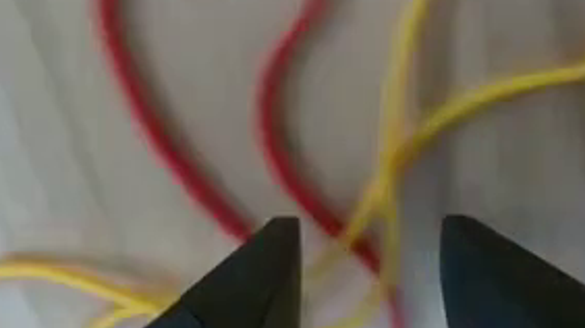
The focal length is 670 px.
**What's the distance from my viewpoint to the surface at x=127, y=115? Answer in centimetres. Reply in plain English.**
The surface at x=127, y=115 is at a depth of 11.5 centimetres.

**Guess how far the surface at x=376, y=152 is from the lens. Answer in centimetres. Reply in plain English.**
The surface at x=376, y=152 has a depth from the camera of 11.1 centimetres.

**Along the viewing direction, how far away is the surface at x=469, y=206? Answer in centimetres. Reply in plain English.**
The distance from the camera to the surface at x=469, y=206 is 11.3 centimetres.

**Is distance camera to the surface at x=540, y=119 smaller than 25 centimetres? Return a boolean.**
True

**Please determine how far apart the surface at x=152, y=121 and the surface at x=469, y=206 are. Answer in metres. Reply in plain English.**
The estimated distance from the surface at x=469, y=206 to the surface at x=152, y=121 is 0.055 metres.

